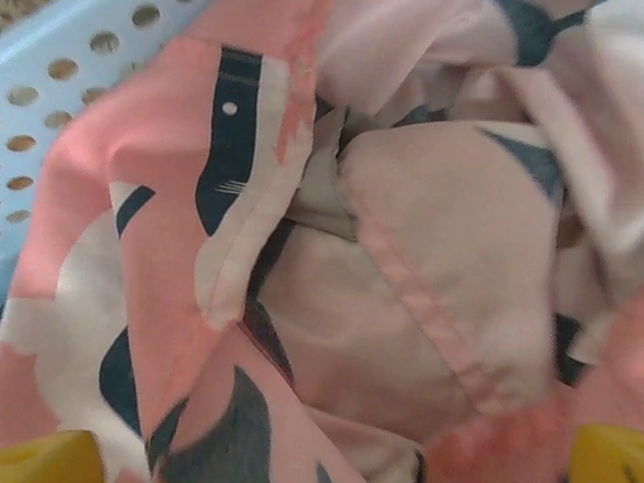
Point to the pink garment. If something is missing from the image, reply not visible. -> (427, 278)
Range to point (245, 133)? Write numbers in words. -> six inches
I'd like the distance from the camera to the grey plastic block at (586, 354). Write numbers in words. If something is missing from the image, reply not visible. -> not visible
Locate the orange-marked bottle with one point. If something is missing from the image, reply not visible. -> not visible
